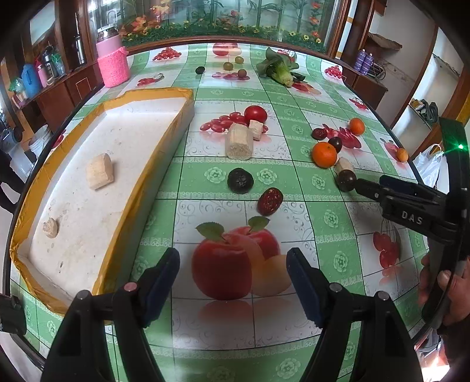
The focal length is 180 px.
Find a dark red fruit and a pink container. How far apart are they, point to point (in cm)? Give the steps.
Dark red fruit: pixel (271, 198), depth ≈ 16.6 cm
Pink container: pixel (113, 72), depth ≈ 28.8 cm
Gap in the image plane ≈ 46.3 cm
Depth gap = 28.8 − 16.6 = 12.2 cm
Total distance = √(gap in the image plane² + depth gap²) = √(46.3² + 12.2²) = 47.9 cm
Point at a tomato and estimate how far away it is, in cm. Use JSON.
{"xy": [253, 112], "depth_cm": 22.5}
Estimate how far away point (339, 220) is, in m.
0.177
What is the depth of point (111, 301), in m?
0.063
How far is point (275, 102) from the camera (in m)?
0.292
